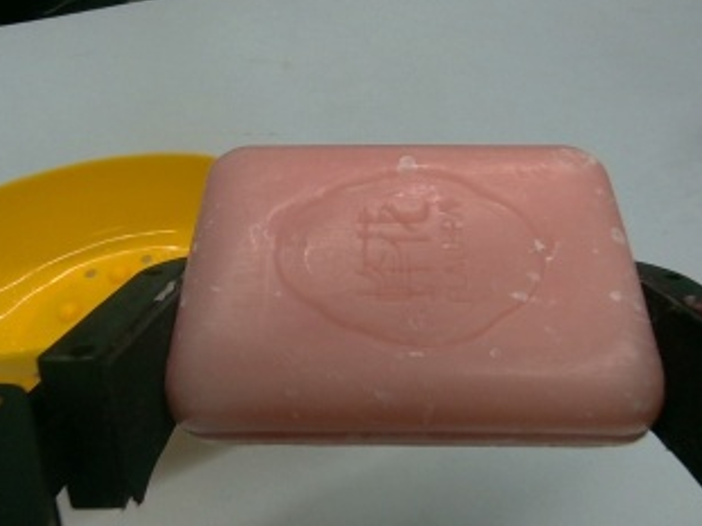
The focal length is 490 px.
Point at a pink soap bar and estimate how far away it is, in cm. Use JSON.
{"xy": [411, 310], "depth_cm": 7.4}
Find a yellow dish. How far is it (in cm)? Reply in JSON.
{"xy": [7, 267], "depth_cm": 17.3}
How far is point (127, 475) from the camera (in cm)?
6.6
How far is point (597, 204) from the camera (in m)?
0.083
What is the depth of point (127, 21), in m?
0.341
